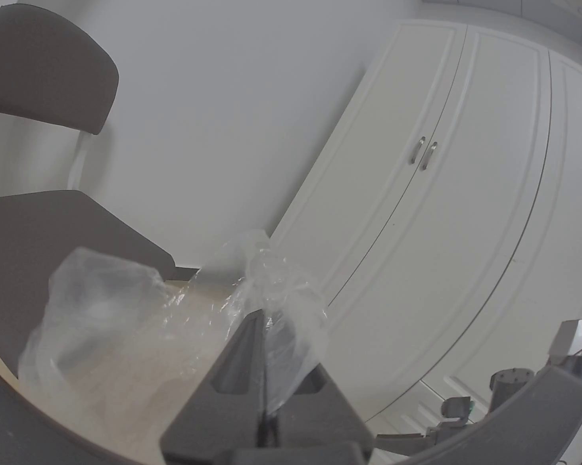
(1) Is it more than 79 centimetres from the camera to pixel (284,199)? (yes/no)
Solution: Yes
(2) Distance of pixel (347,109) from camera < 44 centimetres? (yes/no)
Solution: No
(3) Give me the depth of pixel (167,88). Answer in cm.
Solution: Looks like 49.0 centimetres.
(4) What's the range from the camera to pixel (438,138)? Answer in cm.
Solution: Roughly 58.7 centimetres.
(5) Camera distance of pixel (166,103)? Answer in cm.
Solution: About 51.7 centimetres from the camera.
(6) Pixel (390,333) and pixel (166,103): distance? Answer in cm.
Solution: Best guess: 105.2 centimetres.
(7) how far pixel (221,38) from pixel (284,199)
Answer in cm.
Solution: roughly 84.6 centimetres
